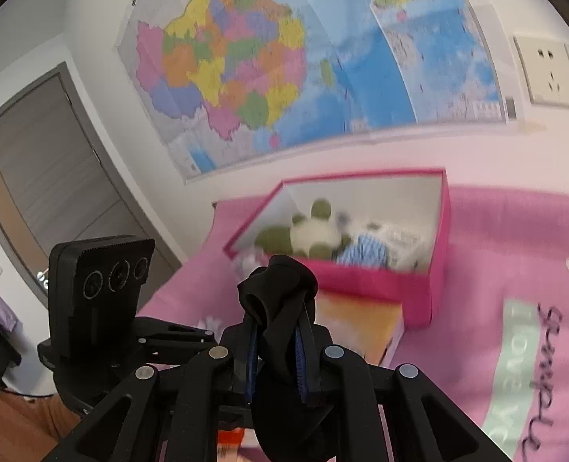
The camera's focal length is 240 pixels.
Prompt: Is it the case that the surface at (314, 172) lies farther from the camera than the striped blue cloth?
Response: yes

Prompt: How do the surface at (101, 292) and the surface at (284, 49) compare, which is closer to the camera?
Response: the surface at (101, 292)

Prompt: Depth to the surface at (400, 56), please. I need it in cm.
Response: about 22.6 cm

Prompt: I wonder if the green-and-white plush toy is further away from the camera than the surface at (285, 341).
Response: yes

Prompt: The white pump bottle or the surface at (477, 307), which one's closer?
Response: I can't answer that: there isn't a white pump bottle in the photo.

